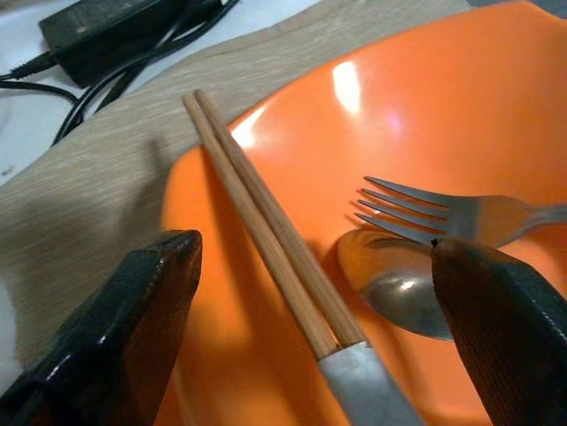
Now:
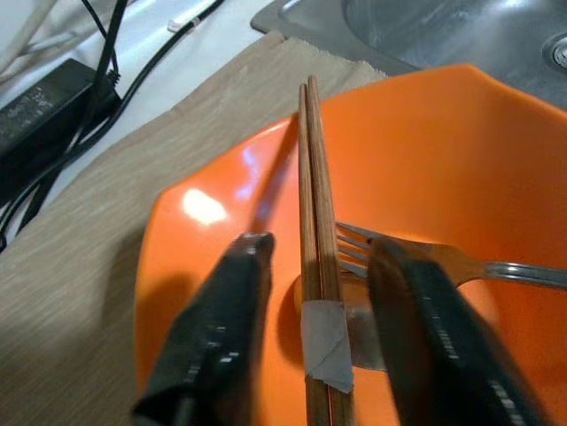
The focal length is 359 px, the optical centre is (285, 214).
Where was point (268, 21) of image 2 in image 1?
out of view
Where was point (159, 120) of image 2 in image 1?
[257, 35]
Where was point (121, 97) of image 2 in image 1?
[223, 3]
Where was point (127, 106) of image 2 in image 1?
[227, 13]
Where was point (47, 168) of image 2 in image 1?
[136, 57]
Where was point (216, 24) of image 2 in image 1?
out of view
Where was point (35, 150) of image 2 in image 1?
[129, 36]
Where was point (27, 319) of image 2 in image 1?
[85, 197]
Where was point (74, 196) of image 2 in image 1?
[155, 91]
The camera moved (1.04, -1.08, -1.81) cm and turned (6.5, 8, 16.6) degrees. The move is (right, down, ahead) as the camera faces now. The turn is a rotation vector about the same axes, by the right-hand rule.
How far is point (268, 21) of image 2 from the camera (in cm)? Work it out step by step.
Same point in image 1: out of view, so can't triangulate
Depth by eye ≈ 35.6 cm
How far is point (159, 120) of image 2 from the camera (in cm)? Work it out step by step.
Same point in image 1: (257, 35)
Lens distortion: small
Corrected for the turn = (257, 35) rotated by (-6.5, -8, -16.6) degrees = (165, 100)
Shift in y = 100 − 120 = -20 px
Pixels from centre = 100 − 214 = -114 px
Depth = (focal length × move down − pixels from centre × move ahead) / shift = (359 × (-1.08) − (-114) × (-1.81)) / (-20) = (-387.72 − 206.34) / (-20) = -594.06 / (-20) = 29.7 cm
